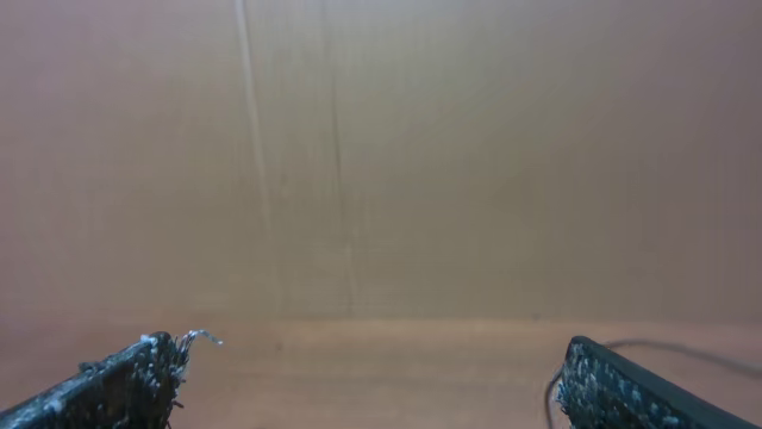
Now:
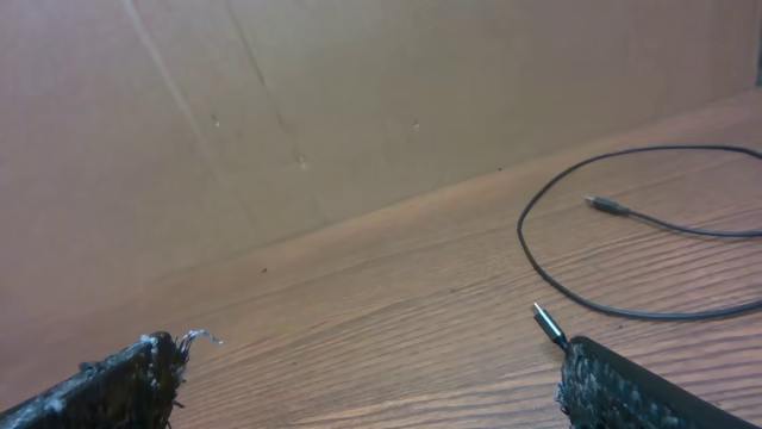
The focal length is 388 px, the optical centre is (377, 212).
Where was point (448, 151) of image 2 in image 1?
[489, 285]
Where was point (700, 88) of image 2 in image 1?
[758, 304]
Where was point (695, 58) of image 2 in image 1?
[757, 275]
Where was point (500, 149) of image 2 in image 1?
[541, 299]
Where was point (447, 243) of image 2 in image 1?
[470, 386]
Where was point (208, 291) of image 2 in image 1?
[218, 347]
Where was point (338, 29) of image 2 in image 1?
[422, 147]
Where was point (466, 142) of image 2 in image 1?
[509, 282]
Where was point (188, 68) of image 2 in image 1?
[277, 139]
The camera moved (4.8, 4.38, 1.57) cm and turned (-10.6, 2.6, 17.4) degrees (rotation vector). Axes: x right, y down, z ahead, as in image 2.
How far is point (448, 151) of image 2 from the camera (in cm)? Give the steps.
In image 1: (489, 285)
Lens distortion: small
With the camera's turn undone = (489, 285) rotated by (10.6, -2.6, -17.4) degrees = (475, 180)
Disparity in y = 180 - 151 = 29 px
Pixels from centre = 180 - 212 = -32 px
Depth = (focal length * move down - pixels from centre * move ahead) / disparity = (388 * 4.38 - (-32) * 1.57) / 29 = (1699.44 - (-50.24)) / 29 = 1749.68 / 29 = 60.3 cm
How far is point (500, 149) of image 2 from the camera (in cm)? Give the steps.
In image 1: (541, 299)
Lens distortion: small
With the camera's turn undone = (541, 299) rotated by (10.6, -2.6, -17.4) degrees = (526, 178)
Disparity in y = 178 - 149 = 29 px
Pixels from centre = 178 - 212 = -34 px
Depth = (focal length * move down - pixels from centre * move ahead) / disparity = (388 * 4.38 - (-34) * 1.57) / 29 = (1699.44 - (-53.38)) / 29 = 1752.82 / 29 = 60.4 cm
